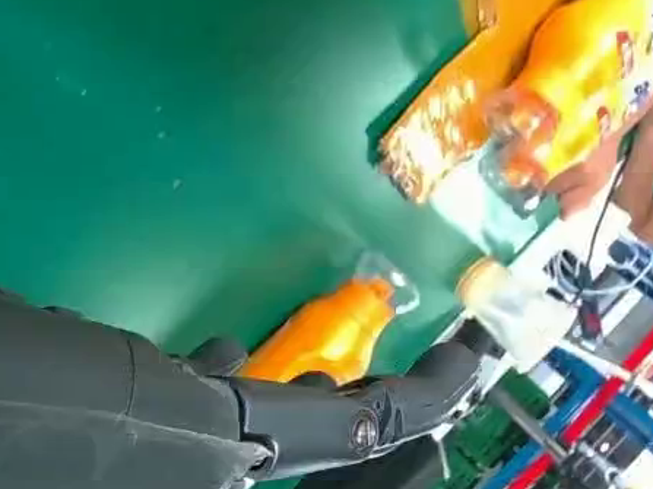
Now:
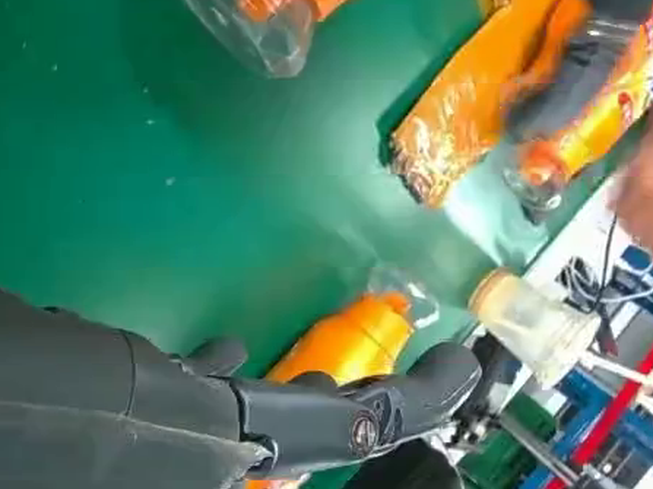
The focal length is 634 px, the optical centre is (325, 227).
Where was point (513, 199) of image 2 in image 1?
[497, 197]
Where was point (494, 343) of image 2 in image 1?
[480, 327]
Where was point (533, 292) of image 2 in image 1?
[518, 282]
